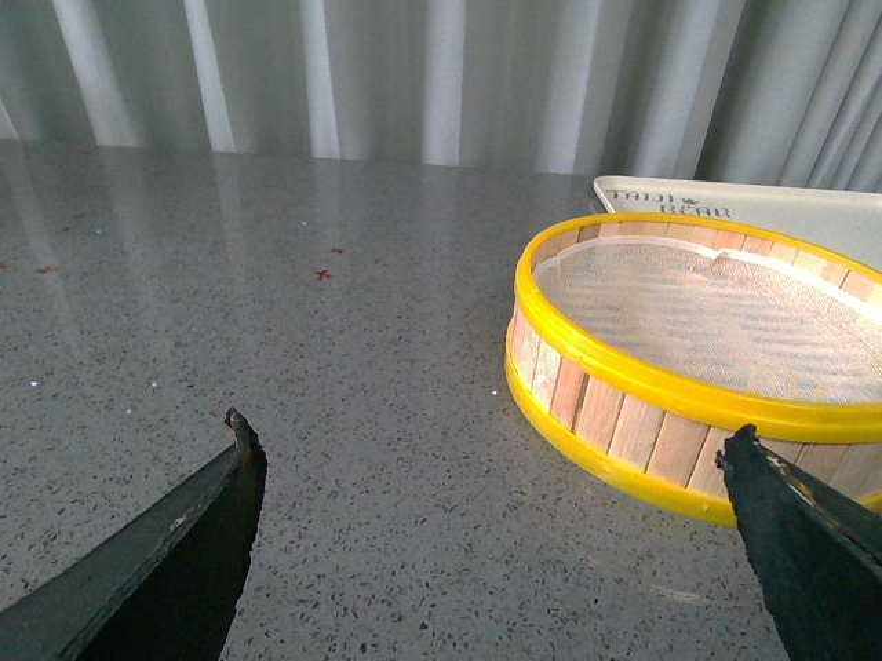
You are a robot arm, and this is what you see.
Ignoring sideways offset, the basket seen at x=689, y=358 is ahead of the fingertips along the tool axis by 18 cm.
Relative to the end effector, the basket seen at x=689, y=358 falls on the right.
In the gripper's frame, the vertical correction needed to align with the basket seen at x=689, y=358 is 9 cm down.
